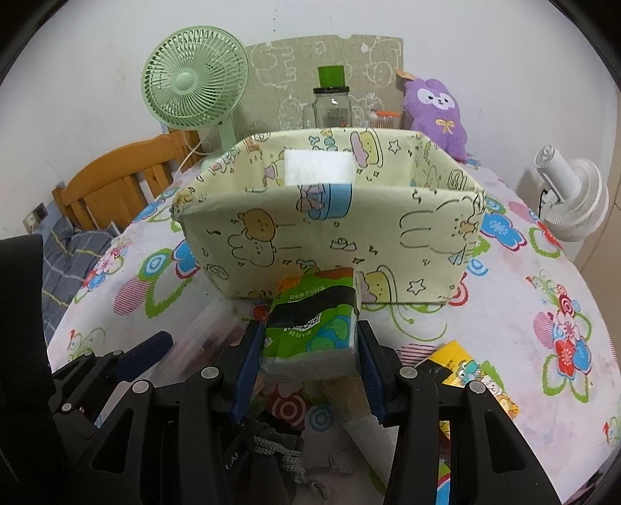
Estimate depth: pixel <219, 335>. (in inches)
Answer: Estimated at 6.9 inches.
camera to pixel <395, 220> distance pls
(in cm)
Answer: Depth: 12.2 centimeters.
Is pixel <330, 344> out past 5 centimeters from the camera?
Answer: Yes
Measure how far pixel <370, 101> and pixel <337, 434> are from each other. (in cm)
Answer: About 63.4 centimeters, straight-line.
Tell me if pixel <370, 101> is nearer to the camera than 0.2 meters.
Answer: No
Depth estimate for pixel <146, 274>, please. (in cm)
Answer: The depth is 24.1 centimeters.
